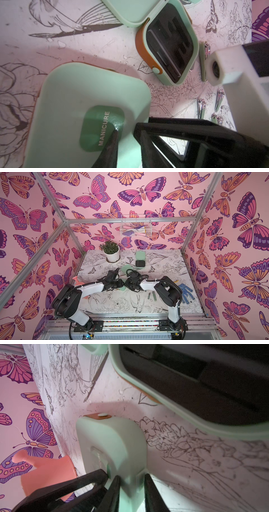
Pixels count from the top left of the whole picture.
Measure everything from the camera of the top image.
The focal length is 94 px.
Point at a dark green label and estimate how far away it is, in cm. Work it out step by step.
Position in the image: (89, 128)
Endpoints: (82, 125), (121, 133)
Size in pixels = sqrt((121 - 82)^2 + (133 - 125)^2) = 40 px
True size: about 3.9 cm
Distance from the camera = focal length * true size / size in pixels = 94 * 3.9 / 40 = 9.2 cm
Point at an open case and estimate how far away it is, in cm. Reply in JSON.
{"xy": [169, 48], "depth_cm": 14.9}
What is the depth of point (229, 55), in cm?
8.9
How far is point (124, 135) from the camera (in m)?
0.099
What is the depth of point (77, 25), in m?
0.100
